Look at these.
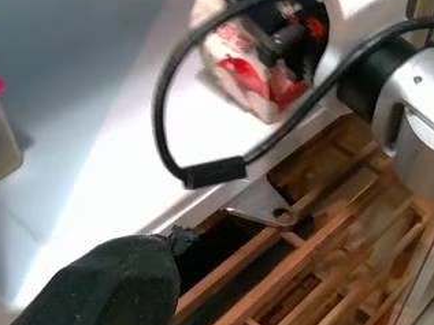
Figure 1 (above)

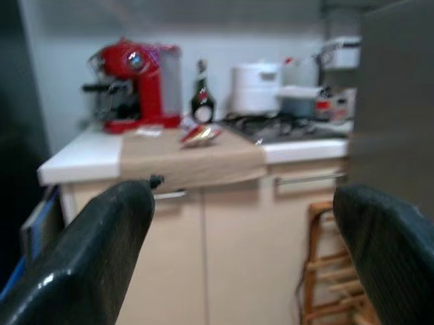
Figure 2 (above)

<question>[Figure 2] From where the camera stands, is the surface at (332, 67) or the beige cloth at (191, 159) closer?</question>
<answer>the beige cloth at (191, 159)</answer>
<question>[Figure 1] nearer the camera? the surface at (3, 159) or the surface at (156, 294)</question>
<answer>the surface at (156, 294)</answer>
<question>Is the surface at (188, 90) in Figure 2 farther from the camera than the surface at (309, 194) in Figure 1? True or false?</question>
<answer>true</answer>
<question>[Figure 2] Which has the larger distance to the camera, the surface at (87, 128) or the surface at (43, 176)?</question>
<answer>the surface at (87, 128)</answer>
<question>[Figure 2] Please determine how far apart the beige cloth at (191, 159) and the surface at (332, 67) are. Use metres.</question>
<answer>approx. 0.833 m</answer>
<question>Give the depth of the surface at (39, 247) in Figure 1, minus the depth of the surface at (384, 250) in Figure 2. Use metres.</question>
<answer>0.251 m</answer>
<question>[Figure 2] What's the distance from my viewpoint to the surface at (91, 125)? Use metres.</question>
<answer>approx. 1.058 m</answer>
